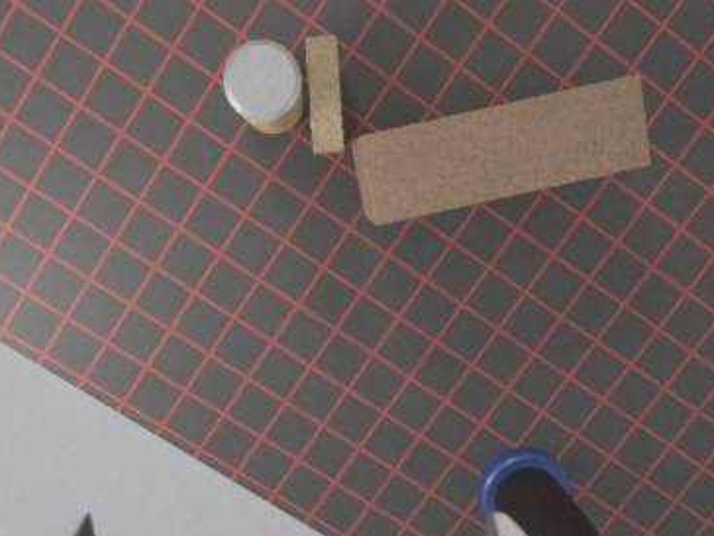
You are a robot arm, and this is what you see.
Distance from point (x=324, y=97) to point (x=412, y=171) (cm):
10.1
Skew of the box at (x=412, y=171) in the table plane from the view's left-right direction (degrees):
12
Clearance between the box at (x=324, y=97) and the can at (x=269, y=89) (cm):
0.6
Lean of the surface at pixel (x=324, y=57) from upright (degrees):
90
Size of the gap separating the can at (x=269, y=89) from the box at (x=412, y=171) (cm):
5.1
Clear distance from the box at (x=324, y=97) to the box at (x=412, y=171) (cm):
0.9
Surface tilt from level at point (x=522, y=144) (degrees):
0
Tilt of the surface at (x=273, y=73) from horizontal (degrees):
0
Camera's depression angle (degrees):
80
